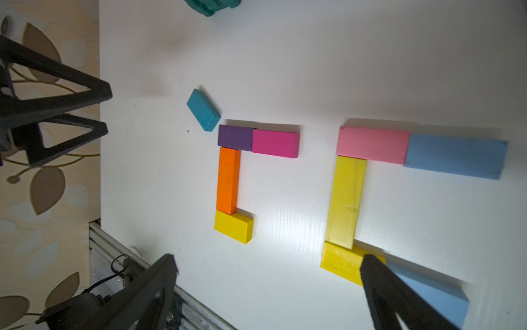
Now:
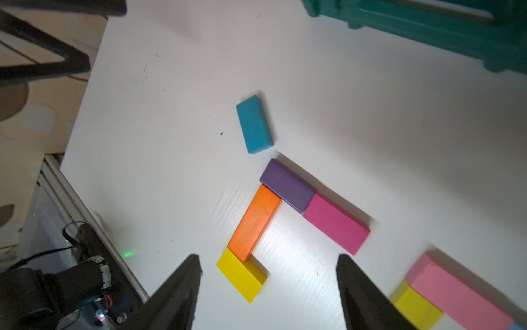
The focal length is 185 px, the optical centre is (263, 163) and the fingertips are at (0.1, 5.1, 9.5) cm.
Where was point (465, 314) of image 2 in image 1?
[380, 150]
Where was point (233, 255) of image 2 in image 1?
[222, 213]
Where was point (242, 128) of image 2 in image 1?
[195, 116]
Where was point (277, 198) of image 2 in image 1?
[234, 150]
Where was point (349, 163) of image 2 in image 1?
[270, 97]
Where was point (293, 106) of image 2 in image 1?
[223, 82]
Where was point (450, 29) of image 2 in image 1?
out of view
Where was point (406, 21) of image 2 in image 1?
out of view
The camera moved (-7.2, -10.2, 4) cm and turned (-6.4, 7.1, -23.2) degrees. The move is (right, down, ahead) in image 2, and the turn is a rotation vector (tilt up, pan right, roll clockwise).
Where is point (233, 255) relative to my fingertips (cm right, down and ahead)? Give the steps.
Same point in image 1: (222, 213)
Lens distortion: small
Corrected for the turn = (222, 213) rotated by (6.4, -7.1, 23.2) degrees = (186, 168)
Disparity in y = 168 − 255 = -87 px
Pixels from centre = 168 − 163 = 5 px
Depth = (focal length × move down − pixels from centre × move ahead) / disparity = (185 × (-10.2) − 5 × 4) / (-87) = (-1887 − 20) / (-87) = -1907 / (-87) = 21.9 cm
Right of the camera ≈ -3.6 cm
Down from the camera ≈ 10.2 cm
Offset = (right, down, depth) − fingertips = (-3.6, 10.2, 21.9) − (0.1, 5.1, 9.5) = (-3.7, 5.1, 12.4) cm
Would the fingertips close on that exact spot? no
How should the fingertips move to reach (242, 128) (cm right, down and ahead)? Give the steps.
Same point in image 1: (195, 116)
Lens distortion: small
Corrected for the turn = (195, 116) rotated by (6.4, -7.1, 23.2) degrees = (196, 60)
Disparity in y = 60 − 128 = -68 px
Pixels from centre = 60 − 163 = -103 px
Depth = (focal length × move down − pixels from centre × move ahead) / disparity = (185 × (-10.2) − (-103) × 4) / (-68) = (-1887 − (-412)) / (-68) = -1475 / (-68) = 21.7 cm
Right of the camera ≈ -2.5 cm
Down from the camera ≈ -3.9 cm
Offset = (right, down, depth) − fingertips = (-2.5, -3.9, 21.7) − (0.1, 5.1, 9.5) = (-2.6, -9.0, 12.2) cm
Would the fingertips close on that exact spot? no
